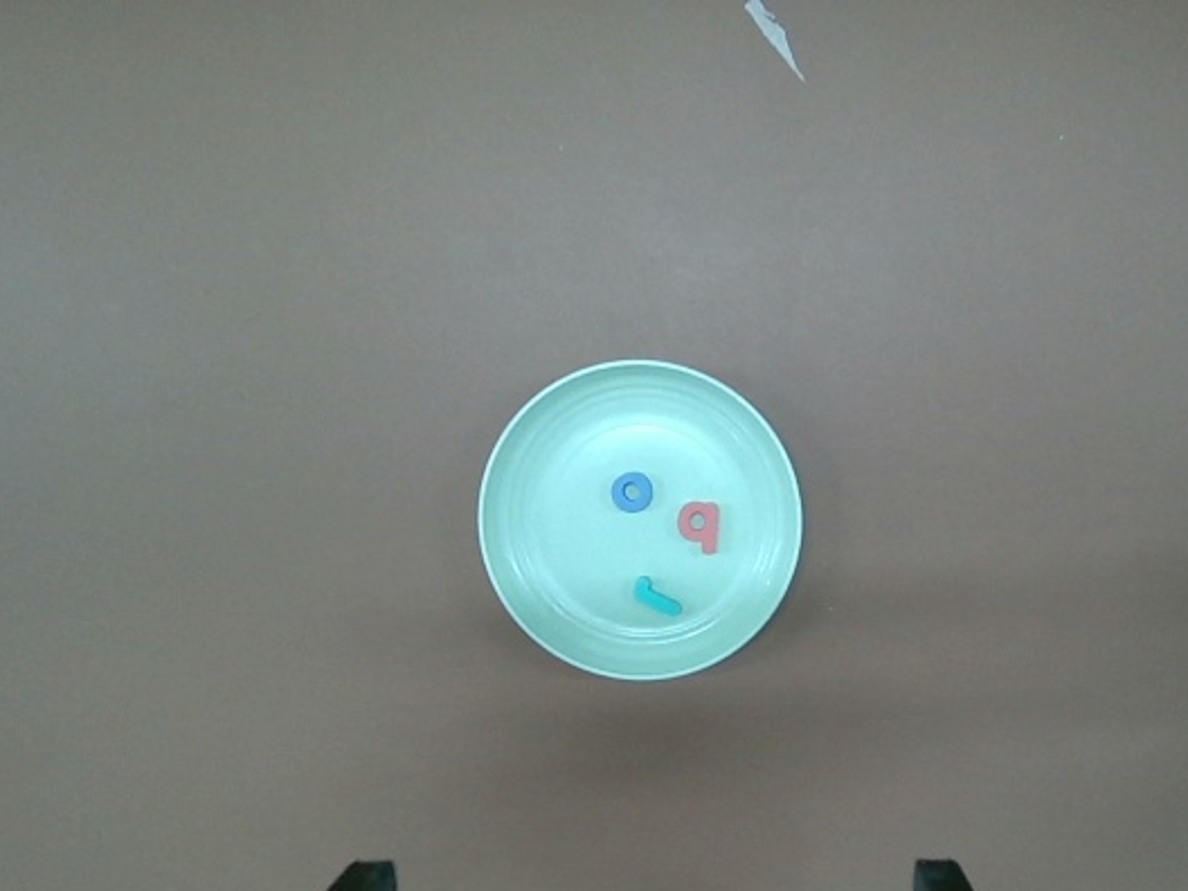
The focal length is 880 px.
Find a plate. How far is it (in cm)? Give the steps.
Pixel: (640, 511)
Endpoints: (480, 519), (802, 519)
Span in pixels = 802 − 480 = 322 px
Real span ≈ 19.6 cm
Distance = focal length × real span / span in pixels = 880 × 19.6 / 322 = 53.6 cm
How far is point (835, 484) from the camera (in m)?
0.55
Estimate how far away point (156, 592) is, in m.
0.56
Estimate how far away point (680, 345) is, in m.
0.54
